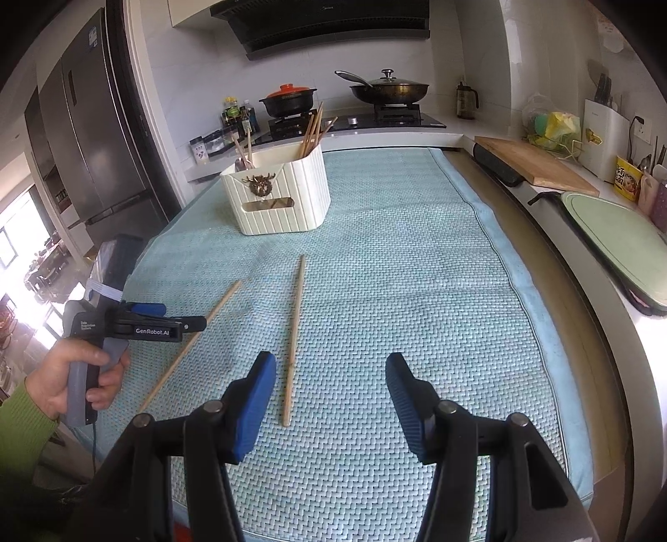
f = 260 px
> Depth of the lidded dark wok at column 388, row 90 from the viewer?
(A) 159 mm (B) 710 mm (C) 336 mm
(B)
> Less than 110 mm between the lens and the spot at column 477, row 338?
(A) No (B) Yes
(A)
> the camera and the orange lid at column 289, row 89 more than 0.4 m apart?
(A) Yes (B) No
(A)
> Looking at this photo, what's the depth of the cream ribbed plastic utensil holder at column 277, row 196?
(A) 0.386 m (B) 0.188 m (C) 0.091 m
(A)
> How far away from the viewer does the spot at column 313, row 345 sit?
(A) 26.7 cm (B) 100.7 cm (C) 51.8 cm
(A)
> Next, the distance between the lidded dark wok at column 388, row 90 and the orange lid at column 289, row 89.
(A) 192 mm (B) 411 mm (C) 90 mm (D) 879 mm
(B)
